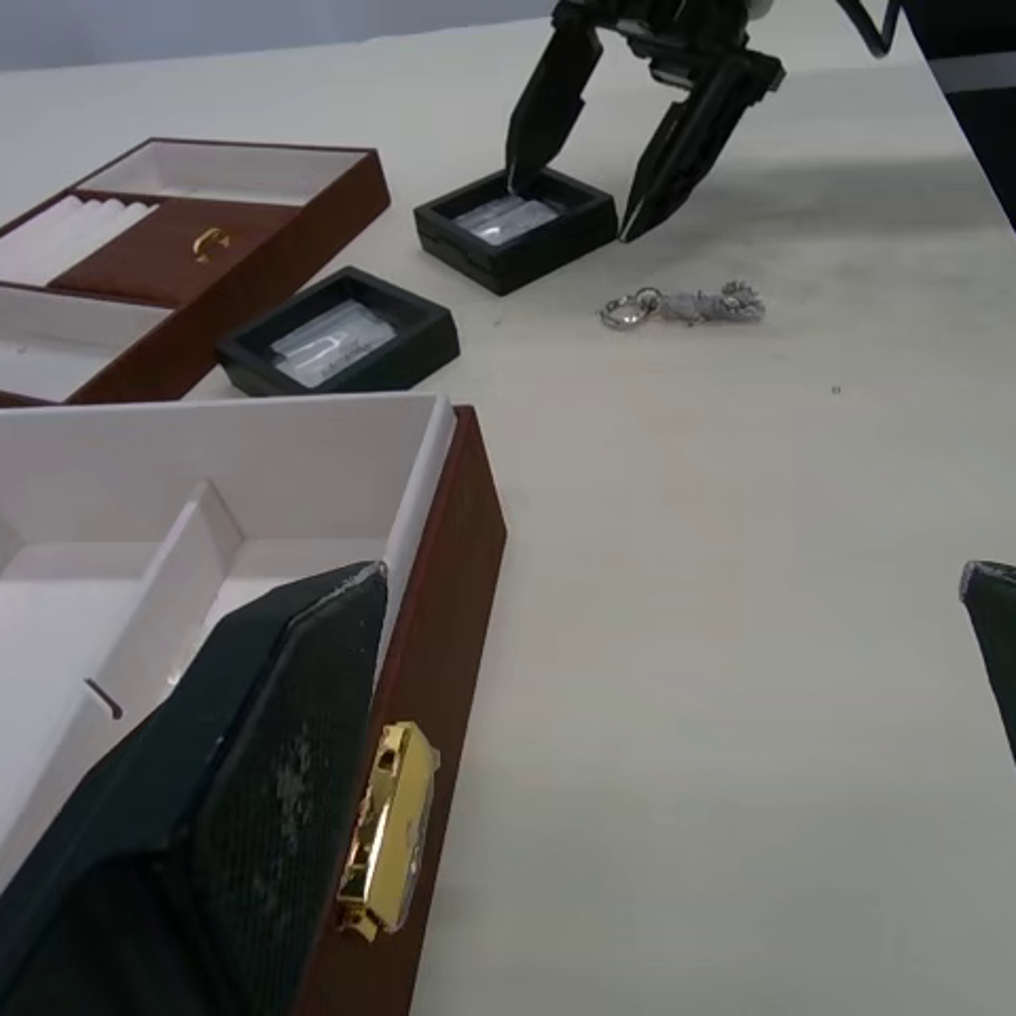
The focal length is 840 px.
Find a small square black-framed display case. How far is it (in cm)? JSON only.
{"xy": [422, 348], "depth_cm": 31.9}
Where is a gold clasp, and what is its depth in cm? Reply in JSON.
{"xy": [379, 877], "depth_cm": 14.4}
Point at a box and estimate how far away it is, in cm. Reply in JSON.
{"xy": [98, 297], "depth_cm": 33.9}
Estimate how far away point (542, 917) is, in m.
0.178
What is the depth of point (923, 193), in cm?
38.2
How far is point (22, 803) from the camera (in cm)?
18.0
